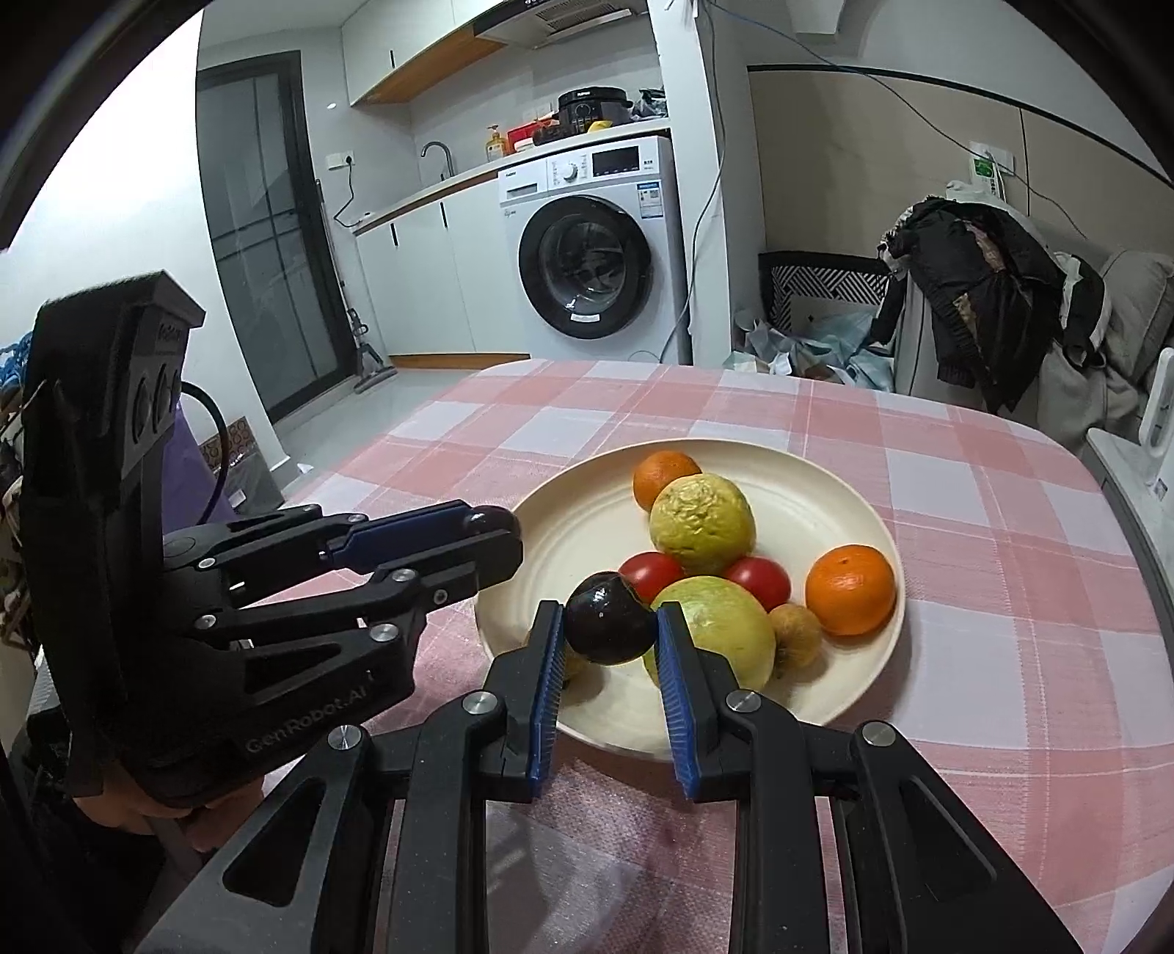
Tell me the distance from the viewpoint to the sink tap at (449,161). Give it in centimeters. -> That's 196.9 centimeters.
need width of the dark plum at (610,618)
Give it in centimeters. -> It measures about 2.2 centimeters.
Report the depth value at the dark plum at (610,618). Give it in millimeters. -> 110 millimeters.
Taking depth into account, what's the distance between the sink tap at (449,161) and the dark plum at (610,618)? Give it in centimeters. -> approx 296.7 centimeters
